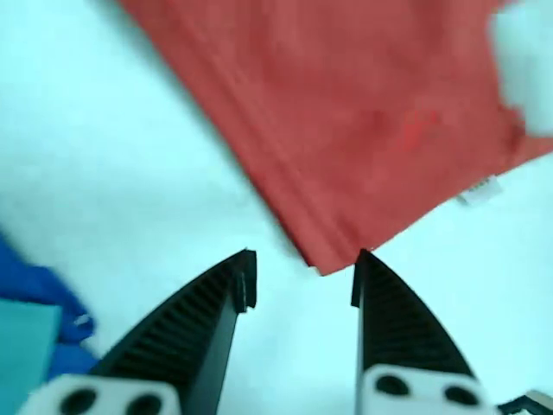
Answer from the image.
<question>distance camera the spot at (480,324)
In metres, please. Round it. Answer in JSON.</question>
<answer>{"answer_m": 0.20}</answer>
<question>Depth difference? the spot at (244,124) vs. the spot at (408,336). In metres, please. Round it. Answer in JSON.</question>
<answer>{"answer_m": 0.07}</answer>
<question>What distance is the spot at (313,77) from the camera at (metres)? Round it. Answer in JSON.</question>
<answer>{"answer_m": 0.15}</answer>
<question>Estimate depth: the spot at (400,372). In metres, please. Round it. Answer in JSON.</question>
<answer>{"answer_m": 0.08}</answer>
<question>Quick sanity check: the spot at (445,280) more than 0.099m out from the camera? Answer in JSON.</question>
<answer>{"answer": true}</answer>
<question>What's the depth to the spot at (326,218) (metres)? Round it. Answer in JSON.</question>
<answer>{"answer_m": 0.17}</answer>
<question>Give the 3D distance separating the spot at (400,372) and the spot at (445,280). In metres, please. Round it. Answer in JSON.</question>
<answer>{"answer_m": 0.12}</answer>
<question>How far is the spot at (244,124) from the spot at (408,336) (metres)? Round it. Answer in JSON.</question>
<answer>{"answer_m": 0.11}</answer>
